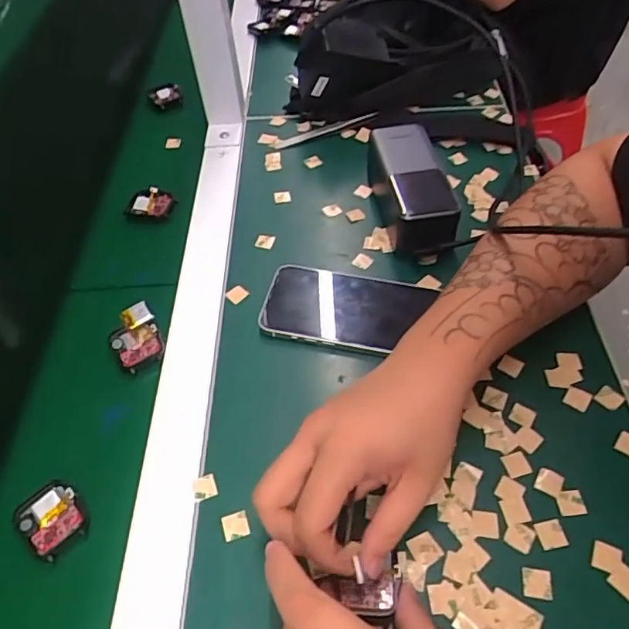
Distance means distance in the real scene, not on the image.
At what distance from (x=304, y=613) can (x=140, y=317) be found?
10.86 inches

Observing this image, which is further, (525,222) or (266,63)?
(266,63)

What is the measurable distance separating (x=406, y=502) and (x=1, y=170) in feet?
4.497

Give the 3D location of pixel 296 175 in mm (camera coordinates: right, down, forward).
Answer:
(-19, -146, 565)

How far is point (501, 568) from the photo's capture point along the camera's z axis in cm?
31.8

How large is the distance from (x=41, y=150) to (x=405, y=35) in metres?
1.042

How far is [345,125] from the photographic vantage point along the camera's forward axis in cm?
60.1

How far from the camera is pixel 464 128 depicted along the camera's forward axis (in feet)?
1.926

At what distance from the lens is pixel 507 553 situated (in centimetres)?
32.3

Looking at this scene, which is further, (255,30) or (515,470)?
(255,30)

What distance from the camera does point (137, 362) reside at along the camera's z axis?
417 mm

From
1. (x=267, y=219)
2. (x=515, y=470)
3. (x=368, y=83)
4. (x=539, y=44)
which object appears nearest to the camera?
(x=515, y=470)

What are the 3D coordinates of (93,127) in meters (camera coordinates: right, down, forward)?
(-0.548, -0.464, 1.337)

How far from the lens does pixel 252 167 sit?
0.573m

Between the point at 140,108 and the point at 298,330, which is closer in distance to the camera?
the point at 298,330

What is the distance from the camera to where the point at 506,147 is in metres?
0.572

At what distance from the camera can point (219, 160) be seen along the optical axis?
0.596 m

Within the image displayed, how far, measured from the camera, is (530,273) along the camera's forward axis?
36.4 cm

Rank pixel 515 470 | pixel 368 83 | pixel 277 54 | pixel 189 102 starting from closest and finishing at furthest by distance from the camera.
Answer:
pixel 515 470, pixel 368 83, pixel 189 102, pixel 277 54

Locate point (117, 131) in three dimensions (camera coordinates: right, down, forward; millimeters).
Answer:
(-500, -463, 1363)

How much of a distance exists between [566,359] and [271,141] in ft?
1.255

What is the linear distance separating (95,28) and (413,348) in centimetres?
134.5

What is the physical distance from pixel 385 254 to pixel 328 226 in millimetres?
65
